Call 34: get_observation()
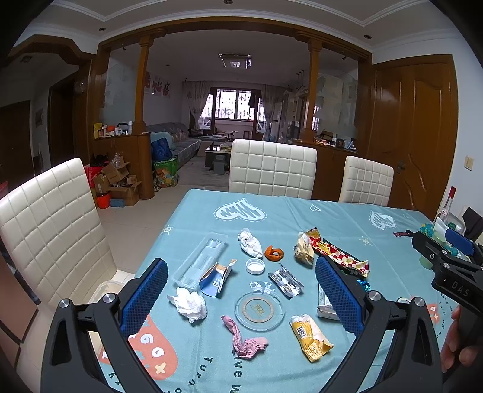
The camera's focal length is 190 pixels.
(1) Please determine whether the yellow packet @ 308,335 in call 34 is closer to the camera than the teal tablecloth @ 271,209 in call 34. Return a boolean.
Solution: true
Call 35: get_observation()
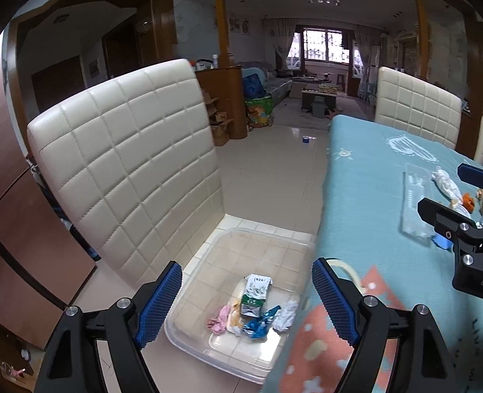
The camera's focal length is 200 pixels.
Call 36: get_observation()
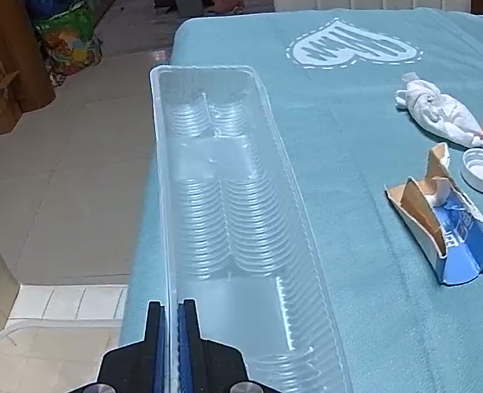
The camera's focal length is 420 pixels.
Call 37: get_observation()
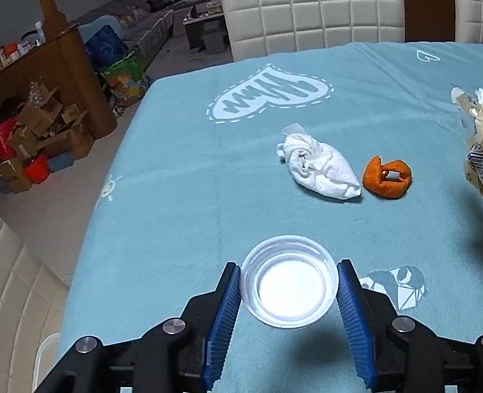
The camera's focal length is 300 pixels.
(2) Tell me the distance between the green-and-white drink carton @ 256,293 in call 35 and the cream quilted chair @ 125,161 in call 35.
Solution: 37.3cm
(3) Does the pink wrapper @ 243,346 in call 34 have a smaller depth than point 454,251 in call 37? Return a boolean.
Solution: false
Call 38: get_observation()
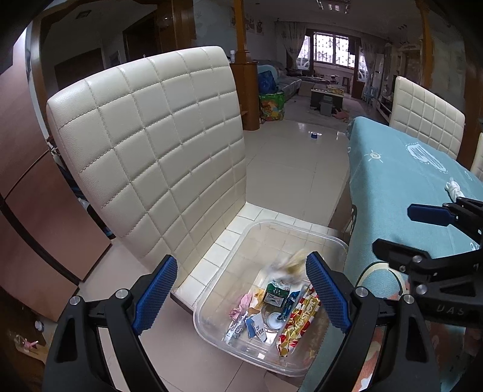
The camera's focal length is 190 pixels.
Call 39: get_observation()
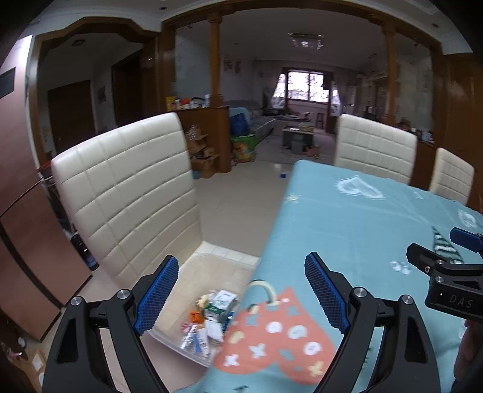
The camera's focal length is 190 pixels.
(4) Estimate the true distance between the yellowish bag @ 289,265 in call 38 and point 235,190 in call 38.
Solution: 26.6cm
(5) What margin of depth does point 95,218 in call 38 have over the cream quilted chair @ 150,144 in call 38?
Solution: 79.5cm
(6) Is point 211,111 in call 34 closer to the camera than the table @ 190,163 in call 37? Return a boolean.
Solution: false
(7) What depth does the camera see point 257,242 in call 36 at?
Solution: 16.0cm
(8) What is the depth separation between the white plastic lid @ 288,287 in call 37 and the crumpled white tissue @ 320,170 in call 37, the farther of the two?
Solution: 11.9cm
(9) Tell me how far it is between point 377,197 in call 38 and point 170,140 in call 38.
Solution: 35.3cm
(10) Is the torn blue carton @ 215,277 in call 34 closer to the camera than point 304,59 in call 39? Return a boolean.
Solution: true
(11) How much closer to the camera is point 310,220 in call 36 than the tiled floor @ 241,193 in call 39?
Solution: 174.0cm
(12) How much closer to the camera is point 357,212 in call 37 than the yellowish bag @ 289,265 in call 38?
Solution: 20.2cm
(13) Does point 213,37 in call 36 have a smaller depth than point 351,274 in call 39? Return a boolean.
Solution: false
